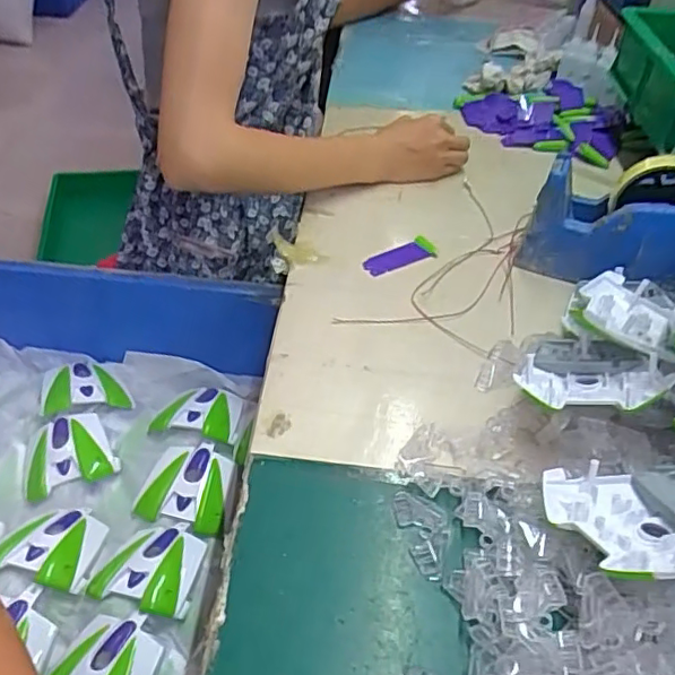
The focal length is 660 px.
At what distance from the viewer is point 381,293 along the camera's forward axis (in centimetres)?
63.0

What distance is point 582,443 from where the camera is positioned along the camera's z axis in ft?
1.535

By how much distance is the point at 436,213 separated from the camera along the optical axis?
2.511 feet

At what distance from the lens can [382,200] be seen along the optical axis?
77.2 centimetres

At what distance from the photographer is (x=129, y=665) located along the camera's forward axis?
0.491 m

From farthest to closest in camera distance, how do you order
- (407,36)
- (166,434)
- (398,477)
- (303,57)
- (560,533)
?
(407,36), (303,57), (166,434), (398,477), (560,533)

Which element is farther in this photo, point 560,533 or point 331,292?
point 331,292

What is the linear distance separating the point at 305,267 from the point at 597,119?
498 mm

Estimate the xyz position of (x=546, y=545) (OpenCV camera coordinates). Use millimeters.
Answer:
(126, 126, 392)

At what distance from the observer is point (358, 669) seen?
1.150 ft

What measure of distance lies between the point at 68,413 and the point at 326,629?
0.445 metres

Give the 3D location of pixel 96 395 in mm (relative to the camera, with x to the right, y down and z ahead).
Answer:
(-270, 66, 730)

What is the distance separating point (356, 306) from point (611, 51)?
0.590 metres

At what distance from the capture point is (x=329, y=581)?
1.286ft

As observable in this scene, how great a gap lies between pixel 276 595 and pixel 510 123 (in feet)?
2.457

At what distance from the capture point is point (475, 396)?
52.5cm

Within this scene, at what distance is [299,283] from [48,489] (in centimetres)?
32.7

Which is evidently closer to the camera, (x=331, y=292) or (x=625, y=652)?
(x=625, y=652)

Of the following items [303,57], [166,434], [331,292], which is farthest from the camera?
[303,57]

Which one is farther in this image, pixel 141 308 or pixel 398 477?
pixel 141 308

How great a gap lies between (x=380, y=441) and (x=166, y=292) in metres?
0.347

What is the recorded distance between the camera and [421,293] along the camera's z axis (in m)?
0.625

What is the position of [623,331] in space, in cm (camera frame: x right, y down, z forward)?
(20.5, -0.2, 48.7)
